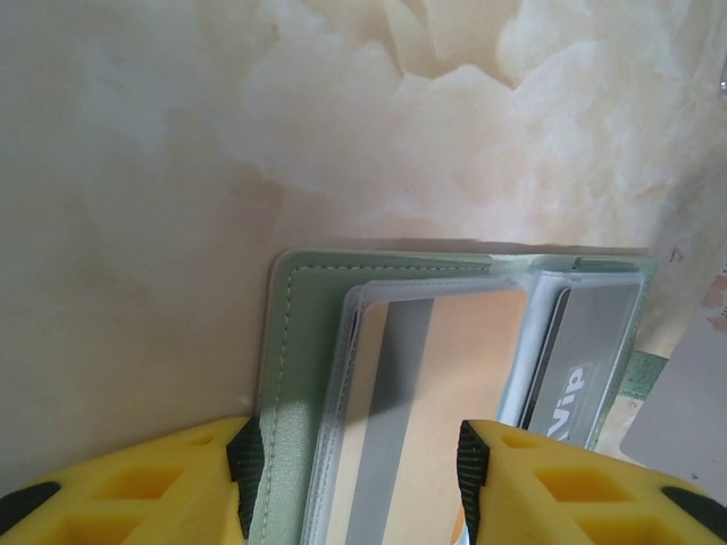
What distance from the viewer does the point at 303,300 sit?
0.288 feet

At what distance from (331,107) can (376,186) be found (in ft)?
0.062

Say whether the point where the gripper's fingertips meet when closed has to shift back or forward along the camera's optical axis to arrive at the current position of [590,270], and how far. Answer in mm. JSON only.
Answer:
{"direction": "forward", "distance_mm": 54}

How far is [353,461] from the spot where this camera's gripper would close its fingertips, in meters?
0.009

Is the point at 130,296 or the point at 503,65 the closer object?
the point at 130,296

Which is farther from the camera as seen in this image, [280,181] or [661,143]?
[661,143]

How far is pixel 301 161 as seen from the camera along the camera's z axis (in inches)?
3.21

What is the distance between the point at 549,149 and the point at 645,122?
0.051m

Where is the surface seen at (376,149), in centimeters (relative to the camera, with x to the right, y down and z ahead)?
(0.4, -2.6, 9.0)

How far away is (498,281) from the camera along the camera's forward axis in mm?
114

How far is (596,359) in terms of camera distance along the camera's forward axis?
0.155 m

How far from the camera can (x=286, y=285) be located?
0.086 m

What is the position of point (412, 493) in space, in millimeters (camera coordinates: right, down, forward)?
(15, 57, 117)

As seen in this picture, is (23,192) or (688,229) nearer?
(23,192)

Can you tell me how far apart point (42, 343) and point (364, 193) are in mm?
61

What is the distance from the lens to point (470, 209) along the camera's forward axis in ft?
0.362

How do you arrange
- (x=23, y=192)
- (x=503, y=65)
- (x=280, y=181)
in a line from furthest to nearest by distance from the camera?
(x=503, y=65)
(x=280, y=181)
(x=23, y=192)

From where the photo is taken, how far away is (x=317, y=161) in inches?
3.29

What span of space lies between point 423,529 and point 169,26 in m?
0.133

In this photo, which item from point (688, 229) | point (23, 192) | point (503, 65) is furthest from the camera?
point (688, 229)

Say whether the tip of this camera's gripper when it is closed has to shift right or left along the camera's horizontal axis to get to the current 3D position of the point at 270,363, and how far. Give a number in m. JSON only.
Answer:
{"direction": "left", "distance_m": 0.018}

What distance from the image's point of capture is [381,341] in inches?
3.66

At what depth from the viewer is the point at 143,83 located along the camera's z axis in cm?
6.4

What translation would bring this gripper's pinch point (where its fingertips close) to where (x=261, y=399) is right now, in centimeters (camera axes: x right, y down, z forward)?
(-2.0, -0.9, -0.3)

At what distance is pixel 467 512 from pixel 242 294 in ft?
0.202

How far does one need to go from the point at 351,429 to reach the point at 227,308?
0.038 meters

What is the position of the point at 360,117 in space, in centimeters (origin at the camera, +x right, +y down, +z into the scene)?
(0.1, -3.0, 8.6)
